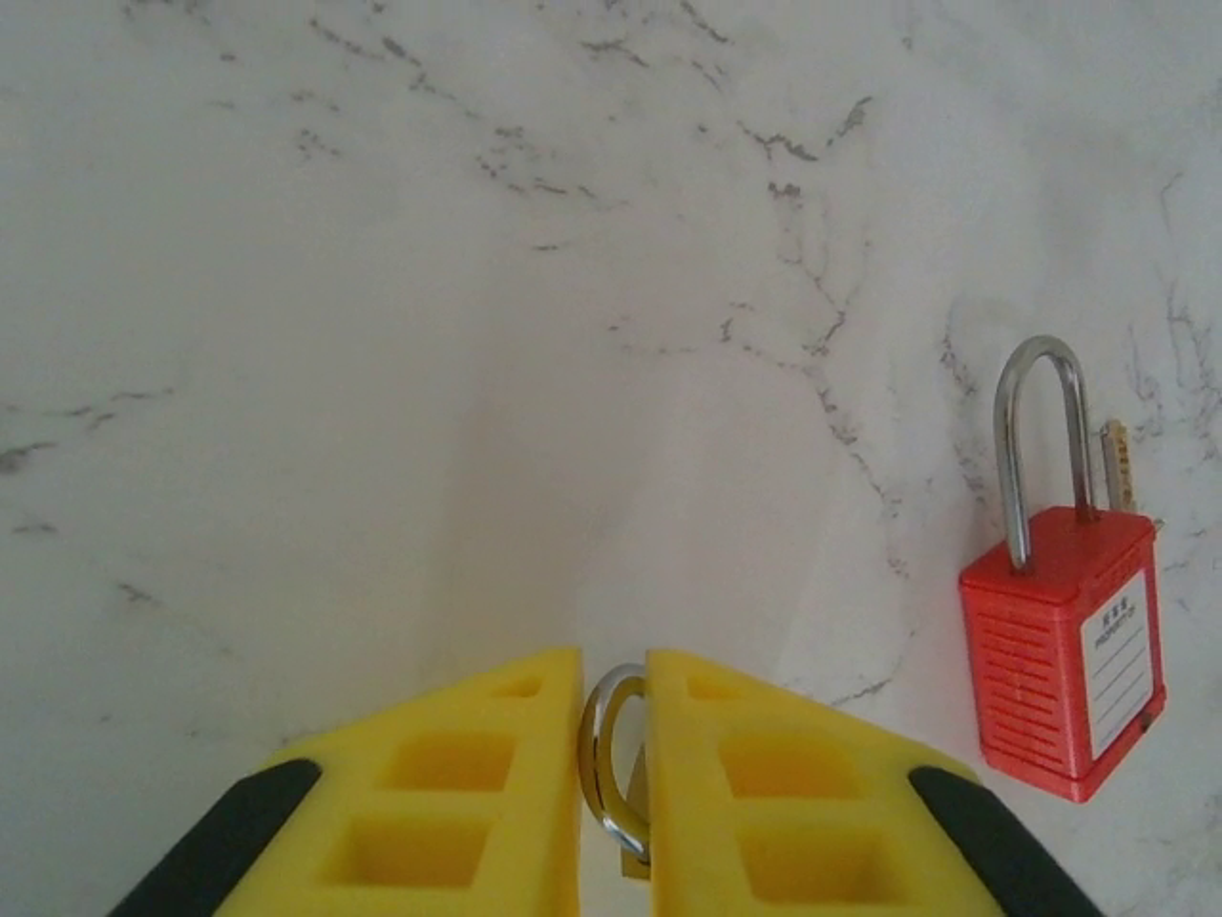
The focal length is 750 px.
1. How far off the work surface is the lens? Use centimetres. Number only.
8.3
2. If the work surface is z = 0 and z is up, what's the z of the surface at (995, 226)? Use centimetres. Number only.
0.0
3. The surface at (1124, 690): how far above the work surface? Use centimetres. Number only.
2.0
